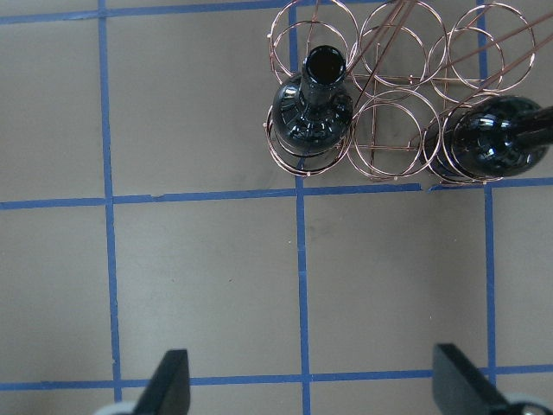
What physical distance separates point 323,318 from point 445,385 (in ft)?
1.264

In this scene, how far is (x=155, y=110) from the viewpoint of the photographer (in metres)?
0.509

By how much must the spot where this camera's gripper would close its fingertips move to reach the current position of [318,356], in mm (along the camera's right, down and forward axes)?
(36, 135, 352)

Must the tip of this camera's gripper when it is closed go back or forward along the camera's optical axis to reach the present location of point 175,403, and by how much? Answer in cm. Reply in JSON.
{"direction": "back", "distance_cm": 3.5}

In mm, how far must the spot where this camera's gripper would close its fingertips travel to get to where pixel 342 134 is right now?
226

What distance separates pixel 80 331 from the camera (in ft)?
1.699

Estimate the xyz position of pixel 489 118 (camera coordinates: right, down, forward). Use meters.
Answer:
(0.178, -0.073, 0.341)

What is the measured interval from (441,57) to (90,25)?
0.448 m

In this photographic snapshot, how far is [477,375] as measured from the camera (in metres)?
0.121

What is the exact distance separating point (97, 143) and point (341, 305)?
14.79 inches

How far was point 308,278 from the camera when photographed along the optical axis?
510mm

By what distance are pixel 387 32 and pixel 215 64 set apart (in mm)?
221

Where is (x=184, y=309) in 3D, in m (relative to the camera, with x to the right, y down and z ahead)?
(-0.125, 0.134, 0.514)

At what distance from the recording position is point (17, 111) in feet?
1.680

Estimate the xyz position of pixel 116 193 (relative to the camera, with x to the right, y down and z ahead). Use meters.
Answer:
(-0.213, -0.015, 0.512)

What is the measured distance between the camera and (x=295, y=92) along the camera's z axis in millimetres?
325

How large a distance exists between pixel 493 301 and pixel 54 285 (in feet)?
1.855

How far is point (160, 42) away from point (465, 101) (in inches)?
14.74

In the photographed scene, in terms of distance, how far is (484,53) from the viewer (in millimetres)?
500

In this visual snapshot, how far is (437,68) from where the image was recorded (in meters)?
0.480

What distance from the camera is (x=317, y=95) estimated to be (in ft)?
0.887

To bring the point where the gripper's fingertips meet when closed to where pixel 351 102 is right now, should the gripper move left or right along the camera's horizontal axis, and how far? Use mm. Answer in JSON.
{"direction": "right", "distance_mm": 50}
